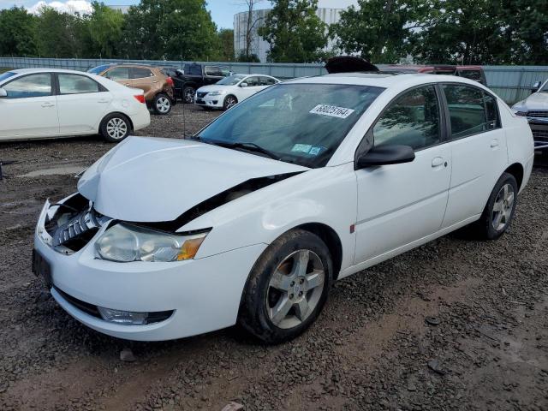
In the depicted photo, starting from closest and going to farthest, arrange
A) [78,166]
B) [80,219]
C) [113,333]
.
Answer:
[113,333] → [80,219] → [78,166]

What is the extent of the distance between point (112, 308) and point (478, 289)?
2.72 metres

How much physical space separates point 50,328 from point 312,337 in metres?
1.66

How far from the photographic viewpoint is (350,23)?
1168 inches

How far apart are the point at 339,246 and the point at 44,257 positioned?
5.86 feet

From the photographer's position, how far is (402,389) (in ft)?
8.05

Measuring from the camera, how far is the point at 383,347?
9.25 ft

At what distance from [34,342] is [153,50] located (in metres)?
63.3

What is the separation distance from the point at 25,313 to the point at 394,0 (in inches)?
1191

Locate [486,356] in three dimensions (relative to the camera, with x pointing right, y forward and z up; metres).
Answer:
(1.27, 2.74, -0.90)

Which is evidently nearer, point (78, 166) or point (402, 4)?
point (78, 166)

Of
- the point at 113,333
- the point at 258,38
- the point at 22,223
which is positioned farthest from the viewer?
the point at 258,38

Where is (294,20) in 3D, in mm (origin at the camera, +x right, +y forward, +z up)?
(1638, 37531, 15088)

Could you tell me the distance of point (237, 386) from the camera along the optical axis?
245 cm

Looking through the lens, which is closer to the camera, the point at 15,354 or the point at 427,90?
the point at 15,354

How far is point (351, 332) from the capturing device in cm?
297

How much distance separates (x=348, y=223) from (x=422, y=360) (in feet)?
3.00

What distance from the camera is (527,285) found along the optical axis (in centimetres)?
369

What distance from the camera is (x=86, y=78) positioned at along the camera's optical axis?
925cm

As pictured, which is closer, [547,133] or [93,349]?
[93,349]

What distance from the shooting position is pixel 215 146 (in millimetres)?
3303

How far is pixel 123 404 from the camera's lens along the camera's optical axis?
2295 mm

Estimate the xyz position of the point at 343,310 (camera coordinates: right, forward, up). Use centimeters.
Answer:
(49, 324, -74)
